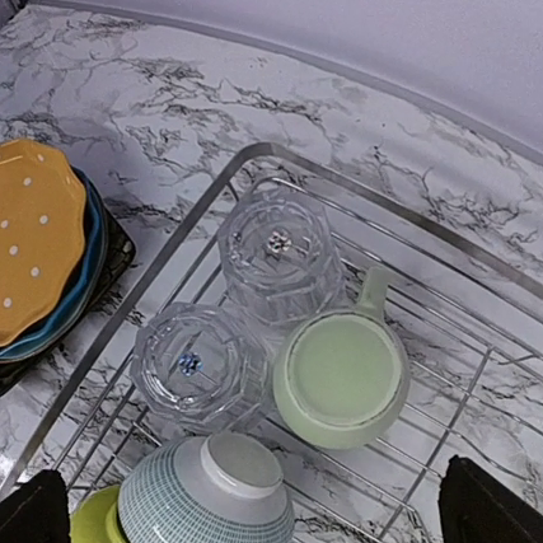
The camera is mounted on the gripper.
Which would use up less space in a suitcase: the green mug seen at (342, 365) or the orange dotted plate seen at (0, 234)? the green mug
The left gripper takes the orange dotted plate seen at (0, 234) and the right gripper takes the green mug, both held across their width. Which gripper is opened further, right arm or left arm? left arm
